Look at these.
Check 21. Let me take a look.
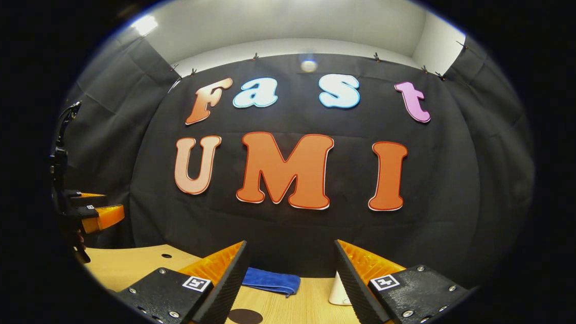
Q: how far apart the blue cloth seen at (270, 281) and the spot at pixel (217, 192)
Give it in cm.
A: About 44.0 cm
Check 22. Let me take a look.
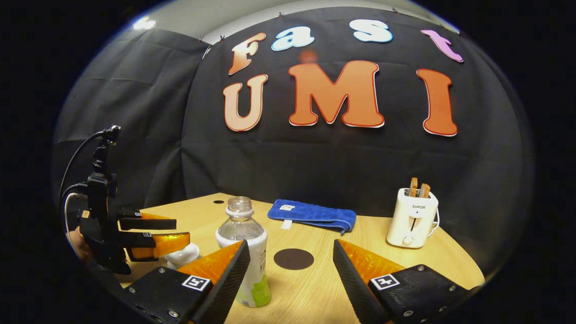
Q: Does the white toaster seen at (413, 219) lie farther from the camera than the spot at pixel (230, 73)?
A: Nope
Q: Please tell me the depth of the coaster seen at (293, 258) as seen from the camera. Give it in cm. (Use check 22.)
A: About 31.3 cm
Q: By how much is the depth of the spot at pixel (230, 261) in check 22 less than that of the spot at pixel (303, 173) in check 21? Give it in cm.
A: 47.4 cm
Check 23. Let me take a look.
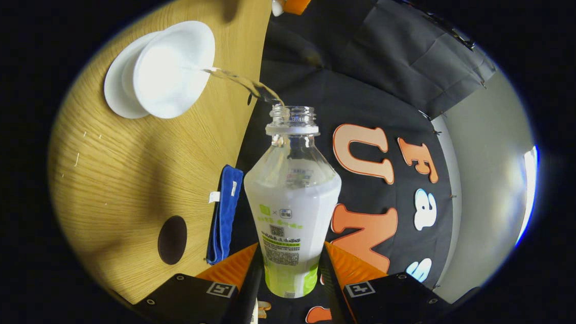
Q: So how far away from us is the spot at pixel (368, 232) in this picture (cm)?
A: About 48.9 cm
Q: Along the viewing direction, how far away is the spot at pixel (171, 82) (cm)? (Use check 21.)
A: About 92.1 cm
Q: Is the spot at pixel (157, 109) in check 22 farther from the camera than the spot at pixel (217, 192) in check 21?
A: Yep
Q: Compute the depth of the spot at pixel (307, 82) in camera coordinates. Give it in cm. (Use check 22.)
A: About 56.2 cm
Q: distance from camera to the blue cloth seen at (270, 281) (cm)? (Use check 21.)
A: About 43.4 cm
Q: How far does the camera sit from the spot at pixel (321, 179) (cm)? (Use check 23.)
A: About 8.4 cm
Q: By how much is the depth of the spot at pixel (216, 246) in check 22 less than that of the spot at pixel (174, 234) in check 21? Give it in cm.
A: 22.8 cm
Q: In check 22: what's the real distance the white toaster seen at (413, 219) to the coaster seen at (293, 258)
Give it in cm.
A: About 30.8 cm
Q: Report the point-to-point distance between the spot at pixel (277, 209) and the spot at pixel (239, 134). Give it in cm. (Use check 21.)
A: About 37.9 cm
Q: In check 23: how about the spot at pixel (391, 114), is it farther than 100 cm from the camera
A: Nope
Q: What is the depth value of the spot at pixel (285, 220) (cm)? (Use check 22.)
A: About 52.5 cm
